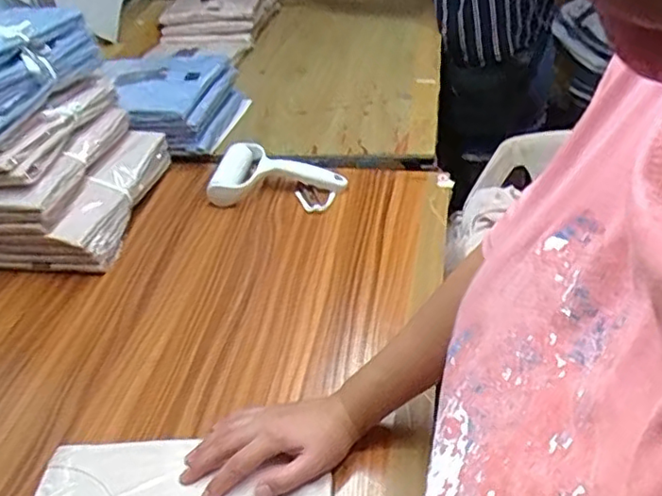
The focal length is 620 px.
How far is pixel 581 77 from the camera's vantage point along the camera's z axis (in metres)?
1.937

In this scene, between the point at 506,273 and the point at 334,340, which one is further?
the point at 334,340

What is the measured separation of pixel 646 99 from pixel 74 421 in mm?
578

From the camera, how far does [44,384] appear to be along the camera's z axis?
0.665 m

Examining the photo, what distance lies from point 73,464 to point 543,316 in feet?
1.550

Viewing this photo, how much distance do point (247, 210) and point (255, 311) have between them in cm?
20.9

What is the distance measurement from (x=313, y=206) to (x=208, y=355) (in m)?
0.287

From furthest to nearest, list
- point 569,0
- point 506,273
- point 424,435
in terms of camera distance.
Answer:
point 569,0, point 424,435, point 506,273

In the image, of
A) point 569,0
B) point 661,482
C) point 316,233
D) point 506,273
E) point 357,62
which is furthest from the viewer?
point 569,0

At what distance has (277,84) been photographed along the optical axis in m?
1.225

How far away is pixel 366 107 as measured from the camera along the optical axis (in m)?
1.101

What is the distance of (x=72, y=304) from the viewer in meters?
0.756

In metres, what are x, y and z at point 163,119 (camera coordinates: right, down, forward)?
(-0.256, -0.197, 0.941)

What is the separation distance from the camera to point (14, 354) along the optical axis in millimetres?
698

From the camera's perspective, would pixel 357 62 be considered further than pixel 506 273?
Yes

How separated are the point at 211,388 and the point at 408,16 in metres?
1.214

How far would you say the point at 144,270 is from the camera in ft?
2.603

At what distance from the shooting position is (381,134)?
1.010m

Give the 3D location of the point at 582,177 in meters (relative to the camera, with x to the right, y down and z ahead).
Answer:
(0.106, -0.030, 0.261)

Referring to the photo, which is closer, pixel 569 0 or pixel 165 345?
pixel 165 345

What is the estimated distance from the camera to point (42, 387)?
662 mm

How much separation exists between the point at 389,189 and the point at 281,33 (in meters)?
0.726

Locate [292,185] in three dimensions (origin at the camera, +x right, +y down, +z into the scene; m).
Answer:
(-0.059, -0.095, 0.934)
